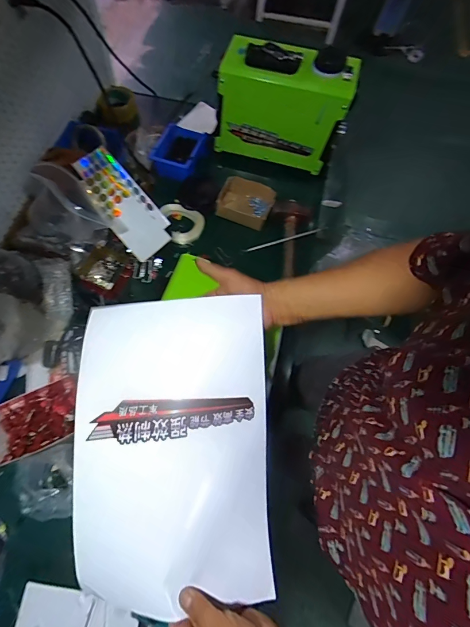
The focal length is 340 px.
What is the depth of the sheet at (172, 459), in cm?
48.0
